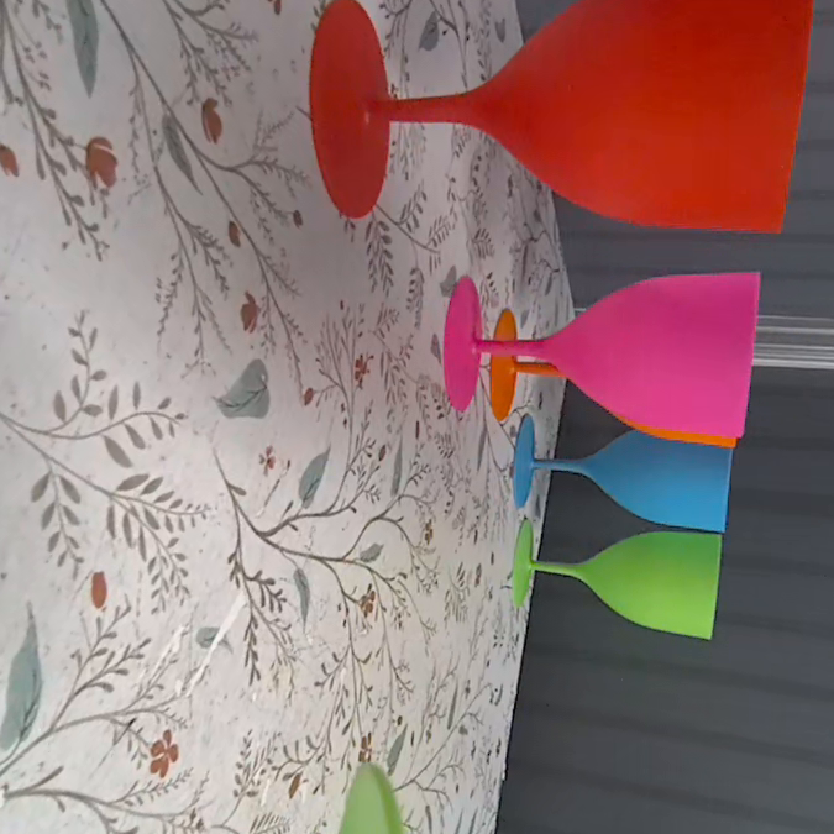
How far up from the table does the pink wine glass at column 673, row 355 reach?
6.1 inches

